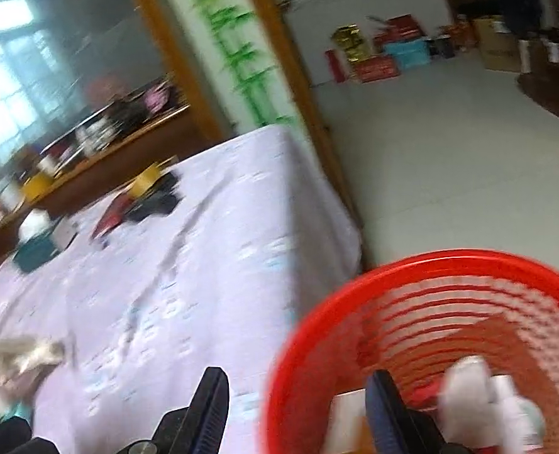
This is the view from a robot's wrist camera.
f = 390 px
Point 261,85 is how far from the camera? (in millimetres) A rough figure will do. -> Point 261,85 lies at roughly 1079mm from the camera.
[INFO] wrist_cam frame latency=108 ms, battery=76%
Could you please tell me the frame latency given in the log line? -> 108 ms
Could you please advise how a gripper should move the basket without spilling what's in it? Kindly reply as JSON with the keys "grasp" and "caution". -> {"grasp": "Hold it firmly by the rim", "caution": "Lift slowly and keep it level so the contents stay inside"}
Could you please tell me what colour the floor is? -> The floor is grey.
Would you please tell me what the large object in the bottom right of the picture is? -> A plastic basket
